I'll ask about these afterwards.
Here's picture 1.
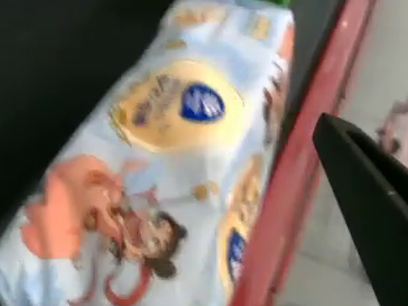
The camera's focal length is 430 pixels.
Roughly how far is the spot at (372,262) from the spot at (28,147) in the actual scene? 296 mm
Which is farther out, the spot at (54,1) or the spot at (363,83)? the spot at (363,83)
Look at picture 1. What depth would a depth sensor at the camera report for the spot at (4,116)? 356 mm
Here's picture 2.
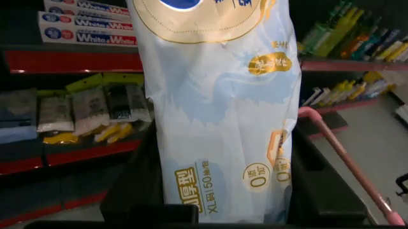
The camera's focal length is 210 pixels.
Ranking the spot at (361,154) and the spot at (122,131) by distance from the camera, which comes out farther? the spot at (361,154)
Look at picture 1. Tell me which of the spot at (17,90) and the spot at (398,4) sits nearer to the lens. the spot at (17,90)
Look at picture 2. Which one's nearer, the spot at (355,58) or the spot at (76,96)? the spot at (76,96)
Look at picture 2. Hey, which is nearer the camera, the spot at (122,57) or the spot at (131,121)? the spot at (122,57)
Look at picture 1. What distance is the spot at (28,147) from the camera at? 337 mm
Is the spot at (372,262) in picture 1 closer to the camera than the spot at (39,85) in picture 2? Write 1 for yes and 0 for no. 1
